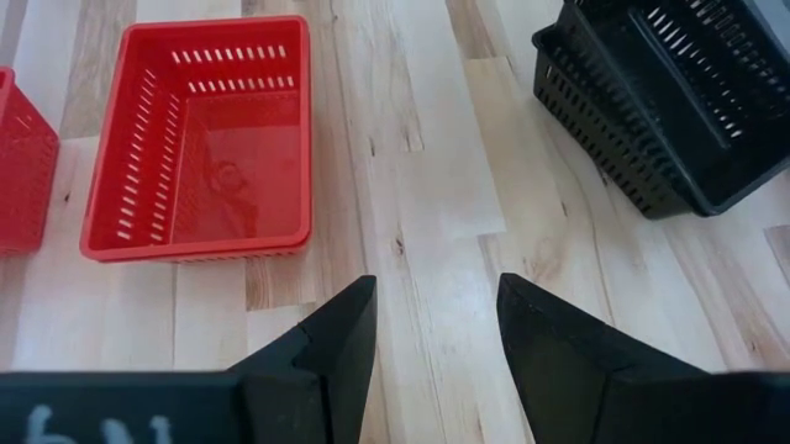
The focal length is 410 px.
Does reaching the black basket at 668,96 mean moving the hand left or right? Answer: right
Aligning with the red basket at 29,137. Lateral correction? Vertical correction, in centimetres? Answer: left 25 / up 2
how far till the fingertips are even with the black basket at 668,96
(in centimetres) Answer: 23
Operator here: in the gripper camera, should I jog up or down to aim at the black basket at 668,96? Answer: up
So how far away from us is the red basket at 29,137 in this picture, in centimetres? Answer: 26
